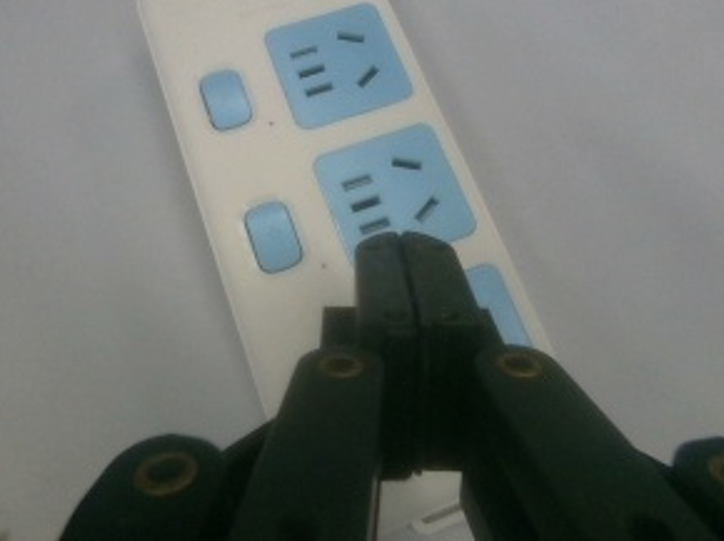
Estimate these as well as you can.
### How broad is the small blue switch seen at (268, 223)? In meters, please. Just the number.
0.010

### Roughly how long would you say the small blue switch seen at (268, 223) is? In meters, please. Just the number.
0.017

